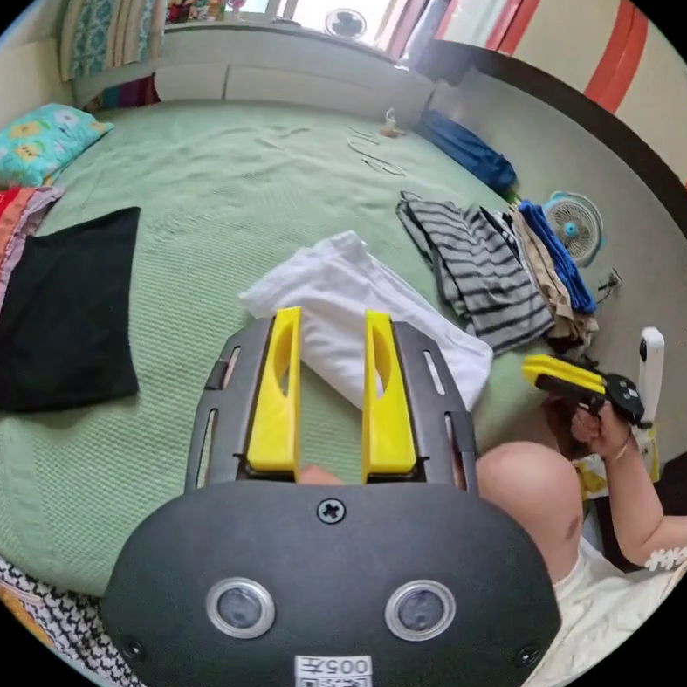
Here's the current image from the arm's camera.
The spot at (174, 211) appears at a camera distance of 34.3 centimetres.
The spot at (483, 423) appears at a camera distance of 35.1 centimetres.
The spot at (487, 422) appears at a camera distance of 35.6 centimetres.
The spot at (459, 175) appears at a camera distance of 98.7 centimetres.
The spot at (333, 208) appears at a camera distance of 47.9 centimetres.
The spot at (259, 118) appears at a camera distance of 73.1 centimetres.
